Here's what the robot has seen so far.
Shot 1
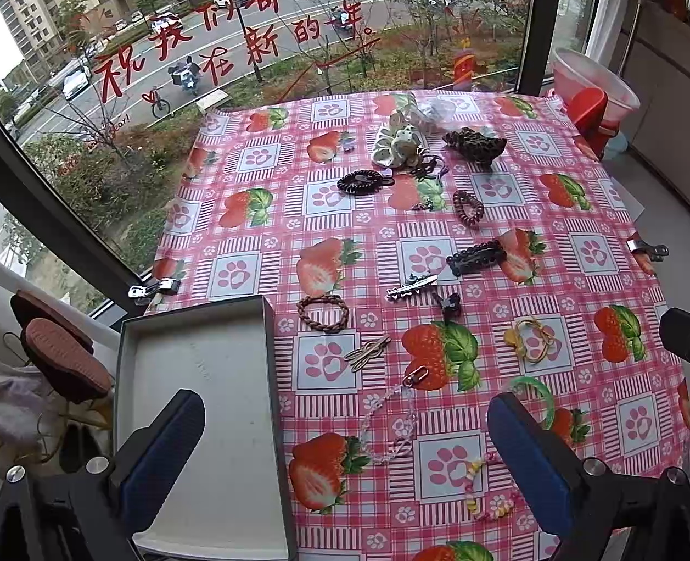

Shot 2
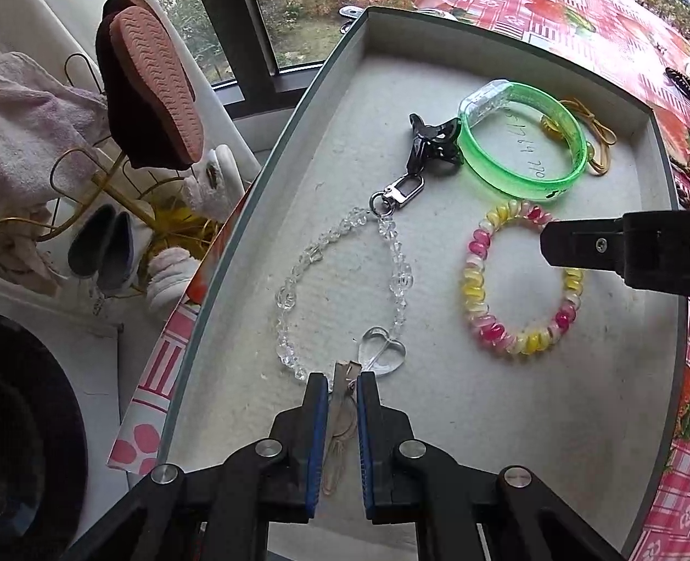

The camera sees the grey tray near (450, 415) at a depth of thirteen centimetres.
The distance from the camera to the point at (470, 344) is fourteen centimetres.
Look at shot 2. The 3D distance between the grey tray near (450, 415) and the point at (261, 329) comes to nine centimetres.
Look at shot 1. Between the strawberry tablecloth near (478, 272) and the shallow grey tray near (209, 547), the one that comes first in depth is the shallow grey tray.
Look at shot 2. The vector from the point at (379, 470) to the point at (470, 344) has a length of eight centimetres.
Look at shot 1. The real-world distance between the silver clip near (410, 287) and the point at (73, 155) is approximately seventy-six centimetres.
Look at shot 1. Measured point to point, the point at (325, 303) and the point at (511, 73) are one hundred thirty-six centimetres apart.
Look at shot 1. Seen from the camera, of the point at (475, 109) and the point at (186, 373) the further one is the point at (475, 109).
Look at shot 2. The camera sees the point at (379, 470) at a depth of seven centimetres.
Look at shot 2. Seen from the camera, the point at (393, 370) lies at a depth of thirteen centimetres.
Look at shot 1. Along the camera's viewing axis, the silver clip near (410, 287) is thirty-nine centimetres out.
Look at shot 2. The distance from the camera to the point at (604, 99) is fifteen centimetres.
